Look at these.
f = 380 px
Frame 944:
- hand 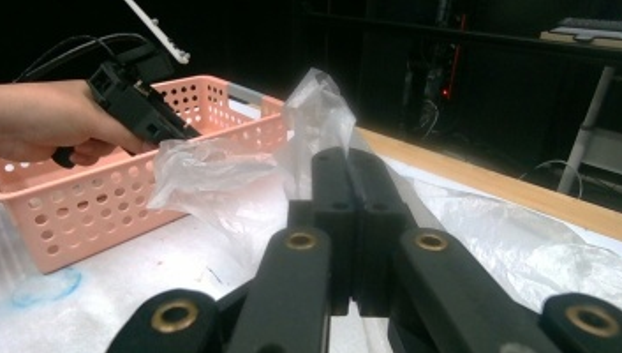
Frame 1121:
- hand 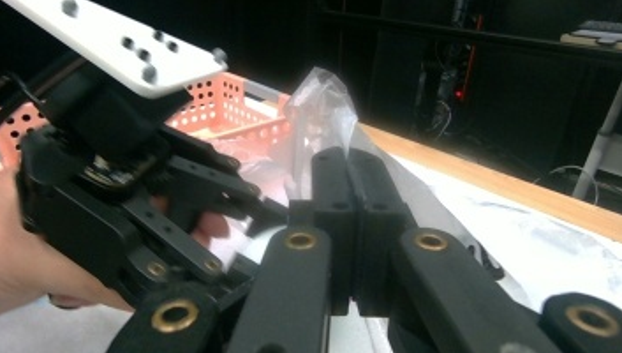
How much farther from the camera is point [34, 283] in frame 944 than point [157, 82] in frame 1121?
17.7cm

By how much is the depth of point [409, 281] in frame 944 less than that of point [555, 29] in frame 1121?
144.9cm

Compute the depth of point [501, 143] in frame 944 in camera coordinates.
About 173.1cm

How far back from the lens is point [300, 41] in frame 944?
About 142.2cm

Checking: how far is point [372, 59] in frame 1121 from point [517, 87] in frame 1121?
About 70.5cm

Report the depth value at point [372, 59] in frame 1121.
About 144.1cm

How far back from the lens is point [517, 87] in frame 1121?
About 165.7cm

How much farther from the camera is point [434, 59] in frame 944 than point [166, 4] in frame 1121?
76.1cm

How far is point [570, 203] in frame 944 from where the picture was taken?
About 44.0cm

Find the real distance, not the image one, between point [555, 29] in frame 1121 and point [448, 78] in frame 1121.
About 47.5cm

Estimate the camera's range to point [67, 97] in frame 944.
About 33.1cm

